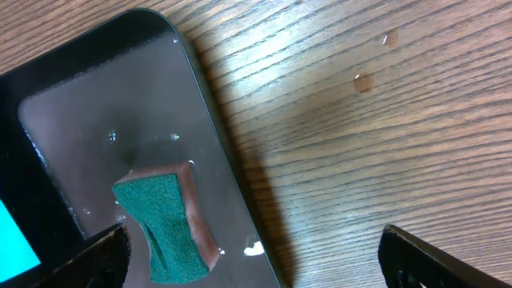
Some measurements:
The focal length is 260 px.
How far must I translate sideways so my jaws align with the sponge @ (155,191)? I need it in cm. Roughly is fine.
left: 7cm
Ignoring left-right and up-down, how far ahead of the fingers along the gripper's pointing direction is the sponge @ (155,191)? I need it in cm. Roughly is fine.
around 9cm
